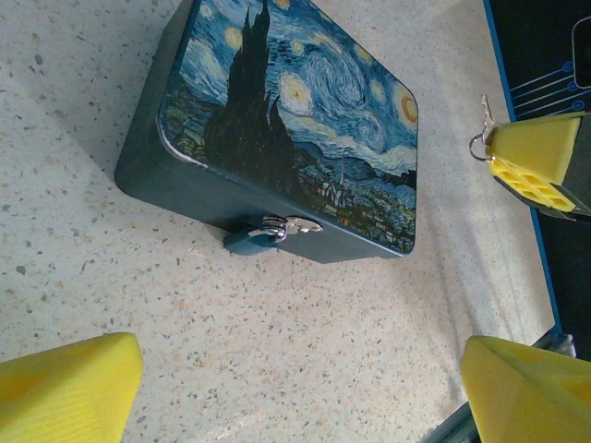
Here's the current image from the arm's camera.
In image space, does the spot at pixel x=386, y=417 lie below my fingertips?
Yes.
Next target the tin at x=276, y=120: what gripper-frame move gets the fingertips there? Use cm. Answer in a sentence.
The move is 1.3 cm to the left, 3.7 cm up and 11.1 cm forward.
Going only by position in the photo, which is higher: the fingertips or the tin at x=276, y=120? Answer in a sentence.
In the photo, the tin at x=276, y=120 appears higher than the fingertips.
